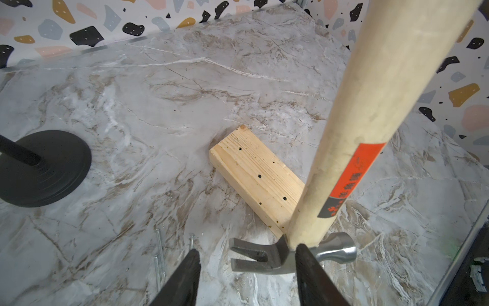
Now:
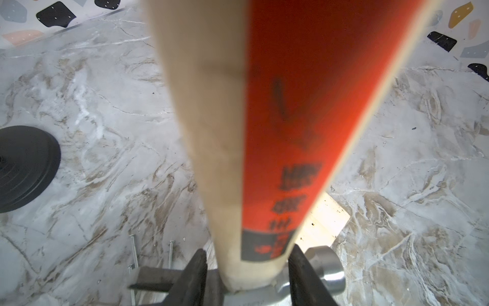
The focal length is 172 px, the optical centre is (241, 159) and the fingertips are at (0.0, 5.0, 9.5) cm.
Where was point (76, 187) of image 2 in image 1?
[105, 187]
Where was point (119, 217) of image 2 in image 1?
[145, 214]
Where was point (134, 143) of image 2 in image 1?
[158, 151]
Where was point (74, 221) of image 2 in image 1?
[104, 217]
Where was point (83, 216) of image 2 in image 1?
[112, 212]
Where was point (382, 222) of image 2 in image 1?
[359, 224]
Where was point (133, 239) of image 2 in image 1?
[158, 233]
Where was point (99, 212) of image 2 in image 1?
[127, 209]
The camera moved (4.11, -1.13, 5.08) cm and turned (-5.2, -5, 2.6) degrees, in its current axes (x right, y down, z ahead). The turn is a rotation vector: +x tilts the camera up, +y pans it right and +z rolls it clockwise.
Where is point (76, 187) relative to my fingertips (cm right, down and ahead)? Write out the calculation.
In image 1: (105, 187)
Lens distortion: small
Without the rotation = (105, 187) rotated by (5.2, 5, -2.6) degrees = (130, 175)
Parallax in x = 130 - 76 = 54 px
Pixels from centre = 130 - 241 = -111 px
Depth = (focal length * move right - pixels from centre * move ahead) / parallax = (172 * 4.11 - (-111) * 5.08) / 54 = (706.92 - (-563.88)) / 54 = 1270.8 / 54 = 23.5 cm
Right of the camera ≈ -22.6 cm
Down from the camera ≈ 3.6 cm
From the fingertips = (right, down, depth) - fingertips = (-22.6, 3.6, 23.5) - (0.0, 5.0, 9.5) = (-22.6, -1.4, 14.0) cm
Would closing now pinch that exact spot? no
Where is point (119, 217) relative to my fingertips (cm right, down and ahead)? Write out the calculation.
In image 1: (145, 214)
Lens distortion: small
Without the rotation = (145, 214) rotated by (5.2, 5, -2.6) degrees = (168, 199)
Parallax in x = 168 - 119 = 49 px
Pixels from centre = 168 - 241 = -73 px
Depth = (focal length * move right - pixels from centre * move ahead) / parallax = (172 * 4.11 - (-73) * 5.08) / 49 = (706.92 - (-370.84)) / 49 = 1077.76 / 49 = 22.0 cm
Right of the camera ≈ -15.6 cm
Down from the camera ≈ 7.0 cm
From the fingertips = (right, down, depth) - fingertips = (-15.6, 7.0, 22.0) - (0.0, 5.0, 9.5) = (-15.6, 2.0, 12.5) cm
Would closing now pinch that exact spot? no
